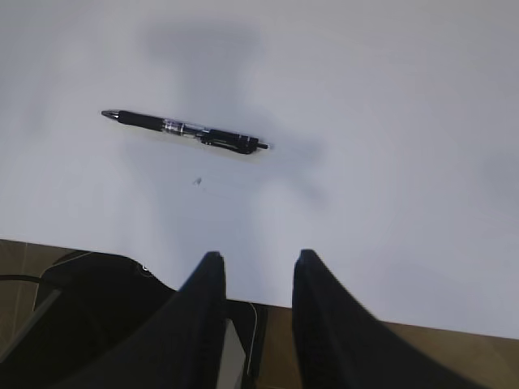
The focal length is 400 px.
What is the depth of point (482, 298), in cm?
33.6
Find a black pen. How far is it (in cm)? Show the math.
Position in the image: (235, 142)
Opposite edges: (101, 112), (265, 149)
Size in the image = sqrt((265 - 101)^2 + (149 - 112)^2) = 168 px
Physical size: about 14.6 cm
Distance = focal length * physical size / size in the image = 400 * 14.6 / 168 = 34.8 cm
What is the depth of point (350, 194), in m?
0.345
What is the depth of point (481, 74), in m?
0.350
